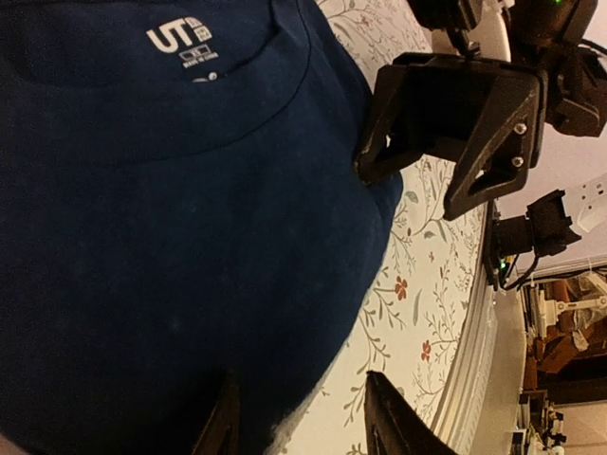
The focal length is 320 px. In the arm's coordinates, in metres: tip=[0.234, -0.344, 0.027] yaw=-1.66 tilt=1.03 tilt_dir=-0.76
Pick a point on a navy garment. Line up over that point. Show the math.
Navy garment: at (194, 232)
Where the gripper would land: (265, 378)
Error right in the picture ≈ -0.034 m
Error up in the picture ≈ 0.046 m
Picture right, in the arm's axes = (cos(yaw), sin(yaw)) = (cos(-1.66), sin(-1.66)) = (-0.089, -0.996)
Picture up, in the arm's axes = (-sin(yaw), cos(yaw)) = (0.996, -0.089)
Move = error right × picture right + error up × picture up = -0.034 × (-0.089, -0.996) + 0.046 × (0.996, -0.089) = (0.049, 0.030) m
New position = tip + move = (0.234, -0.344) + (0.049, 0.030) = (0.283, -0.314) m
Distance to move = √(0.049² + 0.030²) = 0.057 m
Lined up already (within 0.02 m)? 0.057 ≥ 0.02, so no
